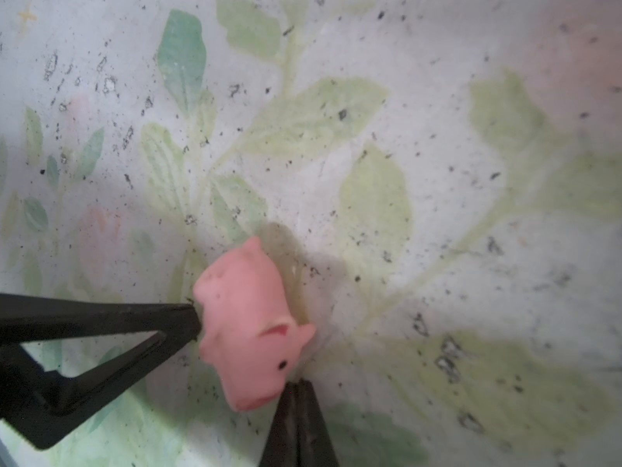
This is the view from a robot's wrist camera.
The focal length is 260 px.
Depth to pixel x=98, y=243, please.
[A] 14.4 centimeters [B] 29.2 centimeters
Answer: [A]
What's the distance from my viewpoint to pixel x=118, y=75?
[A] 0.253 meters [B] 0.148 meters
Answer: [B]
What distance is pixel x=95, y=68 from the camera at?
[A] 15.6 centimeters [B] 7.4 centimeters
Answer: [A]
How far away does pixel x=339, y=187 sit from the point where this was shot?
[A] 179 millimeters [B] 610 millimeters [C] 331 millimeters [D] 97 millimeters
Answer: [D]
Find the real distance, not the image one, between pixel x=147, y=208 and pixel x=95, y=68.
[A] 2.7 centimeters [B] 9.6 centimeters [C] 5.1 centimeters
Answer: [B]
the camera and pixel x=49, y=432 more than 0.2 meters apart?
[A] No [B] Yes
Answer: [A]
